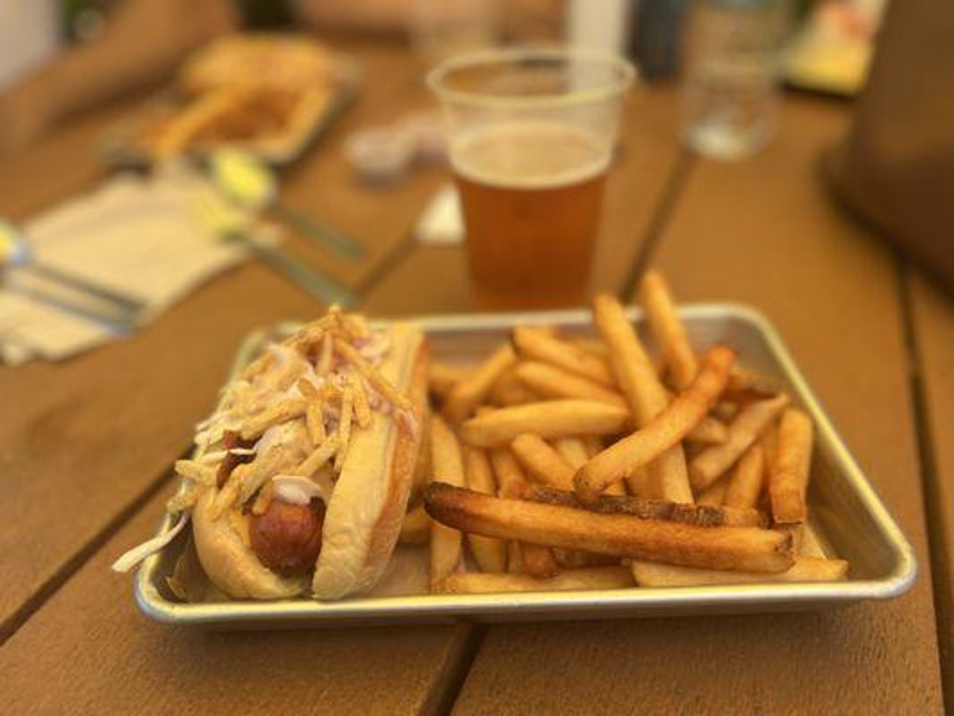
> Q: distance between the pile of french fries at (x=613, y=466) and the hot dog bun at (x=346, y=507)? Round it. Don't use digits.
Four inches
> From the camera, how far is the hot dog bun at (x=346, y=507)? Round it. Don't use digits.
Fifteen inches
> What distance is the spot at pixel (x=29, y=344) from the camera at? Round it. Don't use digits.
Twenty-four inches
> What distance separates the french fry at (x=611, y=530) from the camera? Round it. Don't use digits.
Fifteen inches
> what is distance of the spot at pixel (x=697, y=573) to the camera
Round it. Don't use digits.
Fifteen inches
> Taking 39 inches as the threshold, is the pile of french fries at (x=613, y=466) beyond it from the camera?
Nope
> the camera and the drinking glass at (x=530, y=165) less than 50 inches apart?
Yep
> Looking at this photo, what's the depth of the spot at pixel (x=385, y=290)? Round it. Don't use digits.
Twenty-six inches
